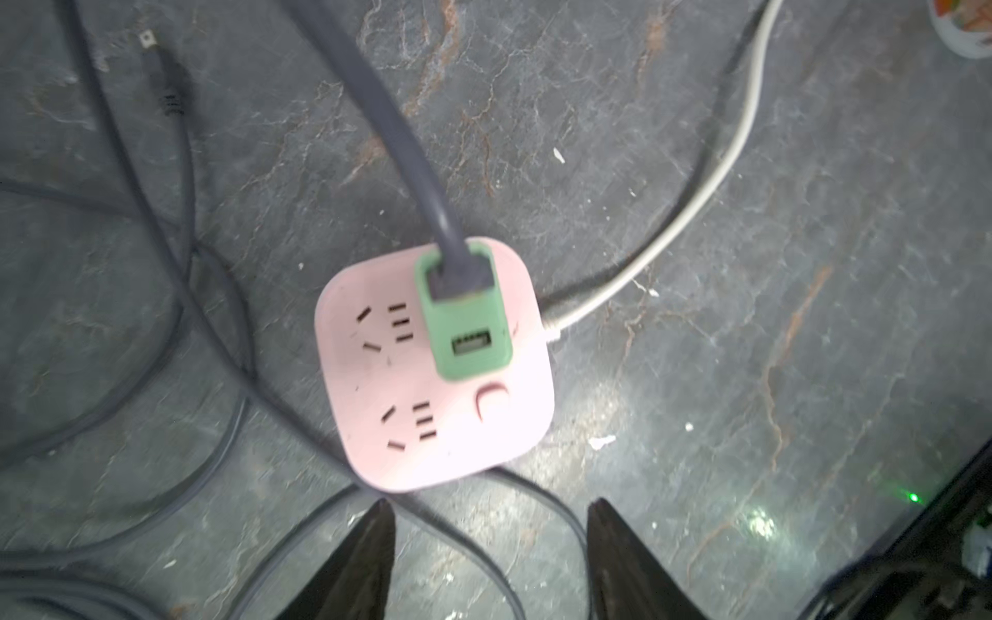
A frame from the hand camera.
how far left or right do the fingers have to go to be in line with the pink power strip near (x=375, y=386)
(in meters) About 0.051m to the left, I think.
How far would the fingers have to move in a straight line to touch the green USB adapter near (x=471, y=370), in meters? Estimated at 0.038m.
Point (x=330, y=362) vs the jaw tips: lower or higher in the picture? In the picture, point (x=330, y=362) appears higher than the jaw tips.
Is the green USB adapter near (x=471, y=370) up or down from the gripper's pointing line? Move the gripper up.
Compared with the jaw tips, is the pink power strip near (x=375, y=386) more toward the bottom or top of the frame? The pink power strip near (x=375, y=386) is closer to the top edge than the jaw tips.
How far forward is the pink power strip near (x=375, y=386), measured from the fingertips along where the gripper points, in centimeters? Still 5.9cm.
